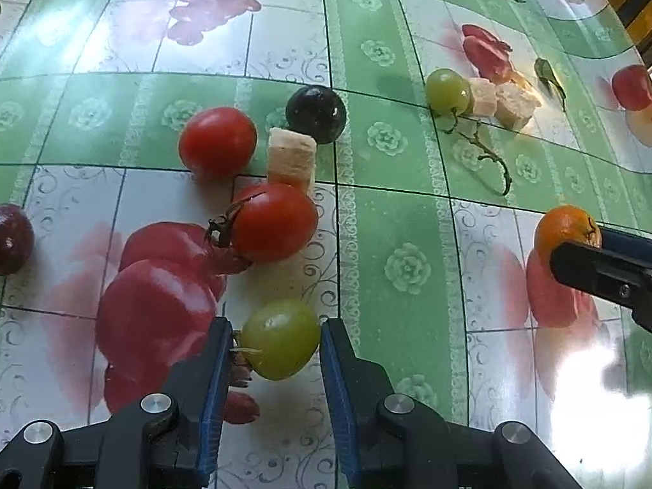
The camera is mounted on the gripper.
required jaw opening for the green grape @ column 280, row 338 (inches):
1.0
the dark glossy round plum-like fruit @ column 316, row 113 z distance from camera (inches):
6.6
